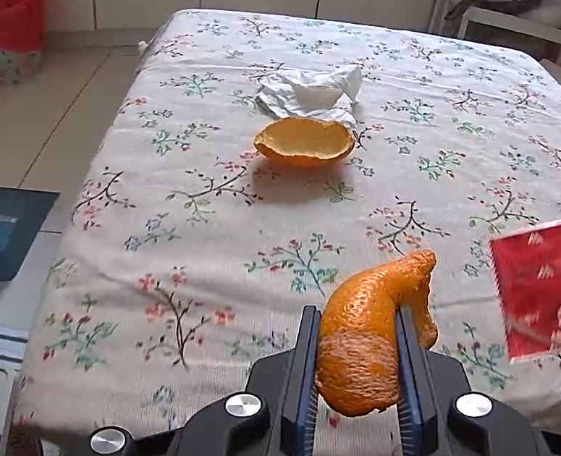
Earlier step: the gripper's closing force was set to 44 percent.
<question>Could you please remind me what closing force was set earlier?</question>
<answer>44 percent</answer>
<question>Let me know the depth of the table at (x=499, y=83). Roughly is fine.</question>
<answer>46 centimeters</answer>
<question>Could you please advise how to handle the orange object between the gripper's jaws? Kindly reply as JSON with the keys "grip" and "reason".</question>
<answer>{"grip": "gentle", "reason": "it looks soft and could be squashed or torn"}</answer>
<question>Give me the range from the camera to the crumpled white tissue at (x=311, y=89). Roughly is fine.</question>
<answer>36 centimeters</answer>
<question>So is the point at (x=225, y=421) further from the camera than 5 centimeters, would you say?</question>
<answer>yes</answer>
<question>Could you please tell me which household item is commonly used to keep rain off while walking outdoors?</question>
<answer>An umbrella</answer>
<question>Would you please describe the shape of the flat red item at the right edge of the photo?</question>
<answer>The visible part of it looks roughly rectangular.</answer>
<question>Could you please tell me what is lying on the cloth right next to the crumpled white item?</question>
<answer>A hollow piece of orange peel is lying next to the crumpled white item.</answer>
